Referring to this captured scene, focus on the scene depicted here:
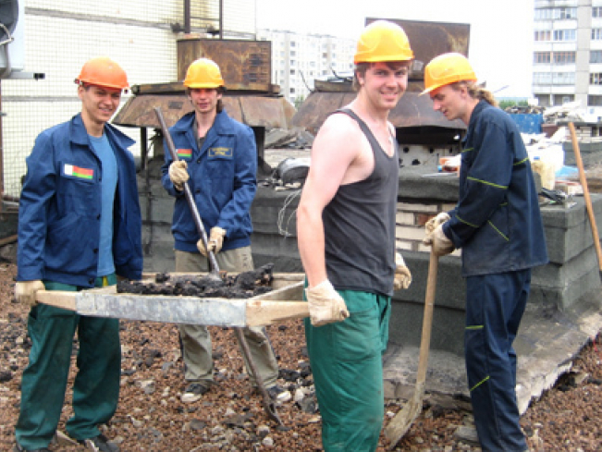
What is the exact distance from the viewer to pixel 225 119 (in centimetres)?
510

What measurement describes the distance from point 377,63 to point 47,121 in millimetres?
7403

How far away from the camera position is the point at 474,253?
12.3 ft

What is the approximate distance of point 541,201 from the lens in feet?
17.1

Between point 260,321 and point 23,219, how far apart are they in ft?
5.01

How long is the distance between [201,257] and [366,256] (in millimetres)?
2156

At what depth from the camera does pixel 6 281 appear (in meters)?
8.11

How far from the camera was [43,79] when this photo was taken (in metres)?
9.36

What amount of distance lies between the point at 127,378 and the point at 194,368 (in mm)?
603

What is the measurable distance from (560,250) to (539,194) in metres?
0.51

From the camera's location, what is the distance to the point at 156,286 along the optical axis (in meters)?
3.78

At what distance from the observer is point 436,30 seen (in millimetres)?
7236

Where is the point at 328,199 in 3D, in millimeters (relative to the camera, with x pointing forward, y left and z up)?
(3023, -114, 110)

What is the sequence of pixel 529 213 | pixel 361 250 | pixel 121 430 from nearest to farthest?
pixel 361 250
pixel 529 213
pixel 121 430

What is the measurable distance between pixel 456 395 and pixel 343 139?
2090mm

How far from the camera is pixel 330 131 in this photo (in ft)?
9.98

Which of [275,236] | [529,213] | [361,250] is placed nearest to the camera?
[361,250]

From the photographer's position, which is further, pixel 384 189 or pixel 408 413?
pixel 408 413

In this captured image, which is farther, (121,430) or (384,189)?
(121,430)

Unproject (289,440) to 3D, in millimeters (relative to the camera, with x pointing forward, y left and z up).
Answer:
(4314, 64, -1250)

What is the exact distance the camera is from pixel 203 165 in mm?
5044

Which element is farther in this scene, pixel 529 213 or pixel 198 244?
pixel 198 244

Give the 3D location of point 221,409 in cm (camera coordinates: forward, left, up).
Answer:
(481, 51, -119)
